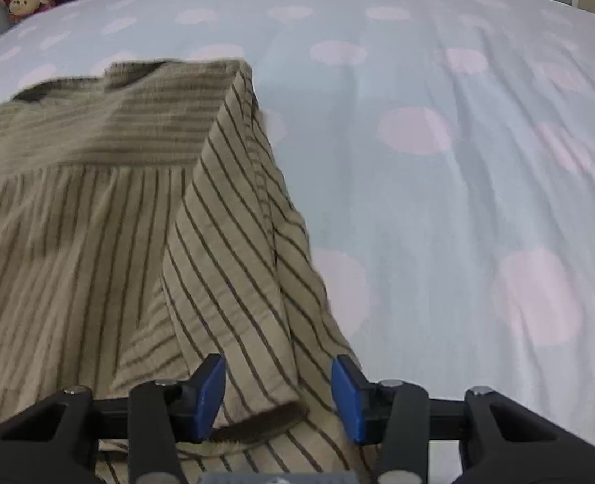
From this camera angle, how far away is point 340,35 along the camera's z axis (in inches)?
19.19

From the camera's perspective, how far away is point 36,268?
0.267 meters

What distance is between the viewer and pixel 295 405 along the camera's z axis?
0.550 ft

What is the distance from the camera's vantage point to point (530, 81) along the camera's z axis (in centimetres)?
41.8

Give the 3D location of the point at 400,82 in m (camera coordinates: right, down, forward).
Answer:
(0.109, -0.168, 0.405)

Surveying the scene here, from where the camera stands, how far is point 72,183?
30.2 centimetres

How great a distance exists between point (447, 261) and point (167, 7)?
0.665 meters

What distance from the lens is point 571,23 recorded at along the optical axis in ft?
1.960

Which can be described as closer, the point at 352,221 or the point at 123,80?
the point at 352,221

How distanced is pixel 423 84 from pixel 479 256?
226 mm

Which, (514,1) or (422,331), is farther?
(514,1)

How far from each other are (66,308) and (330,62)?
36.7 cm

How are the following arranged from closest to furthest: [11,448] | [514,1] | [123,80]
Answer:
1. [11,448]
2. [123,80]
3. [514,1]

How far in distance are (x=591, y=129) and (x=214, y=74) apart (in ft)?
1.324

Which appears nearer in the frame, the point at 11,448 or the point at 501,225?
the point at 11,448

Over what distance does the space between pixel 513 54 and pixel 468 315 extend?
0.423 m

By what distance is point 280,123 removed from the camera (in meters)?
0.363

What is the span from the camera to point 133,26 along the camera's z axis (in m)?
0.585

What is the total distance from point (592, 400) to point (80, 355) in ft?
1.035

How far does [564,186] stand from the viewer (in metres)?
0.303

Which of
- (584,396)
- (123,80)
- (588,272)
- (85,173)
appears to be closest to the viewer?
(584,396)

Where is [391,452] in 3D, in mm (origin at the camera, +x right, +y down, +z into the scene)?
(17, 37, 66)

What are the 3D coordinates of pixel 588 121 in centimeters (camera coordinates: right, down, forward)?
(33.0, -14.1, 37.0)
